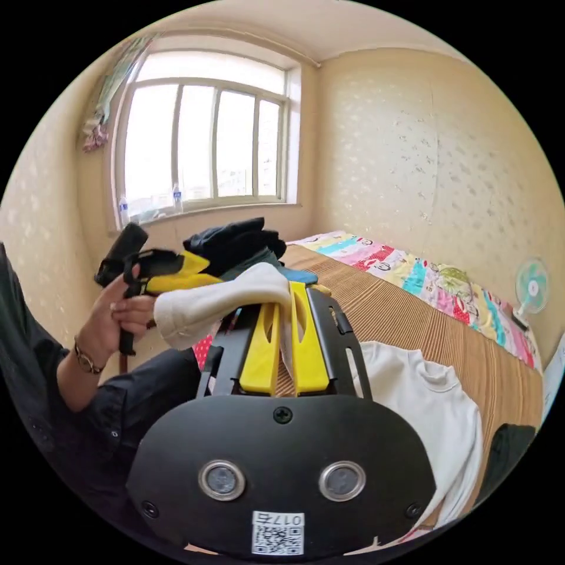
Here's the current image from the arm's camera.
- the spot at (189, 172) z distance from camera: 116 cm.
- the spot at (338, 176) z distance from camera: 155 cm.
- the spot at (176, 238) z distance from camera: 125 cm.
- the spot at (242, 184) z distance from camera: 151 cm.
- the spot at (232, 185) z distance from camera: 145 cm.
